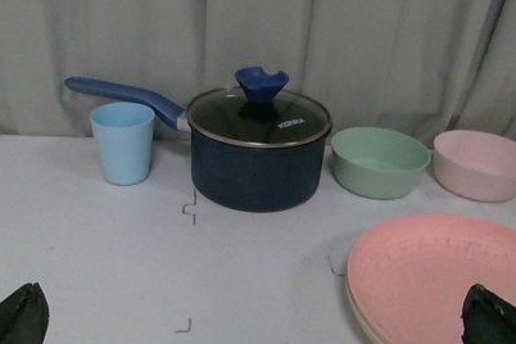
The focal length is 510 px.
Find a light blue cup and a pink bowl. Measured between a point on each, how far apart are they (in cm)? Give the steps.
Light blue cup: pixel (122, 125), depth ≈ 63.9 cm
Pink bowl: pixel (464, 172), depth ≈ 60.6 cm
Offset across the image ≈ 41.5 cm
Depth offset = 63.9 - 60.6 = 3.3 cm
Total distance = √(offset across the image² + depth offset²) = √(41.5² + 3.3²) = 41.6 cm
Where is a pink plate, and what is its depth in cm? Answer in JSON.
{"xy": [416, 266], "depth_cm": 49.7}
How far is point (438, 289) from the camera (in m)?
0.470
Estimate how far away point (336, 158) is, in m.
0.619
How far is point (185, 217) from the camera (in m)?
0.574
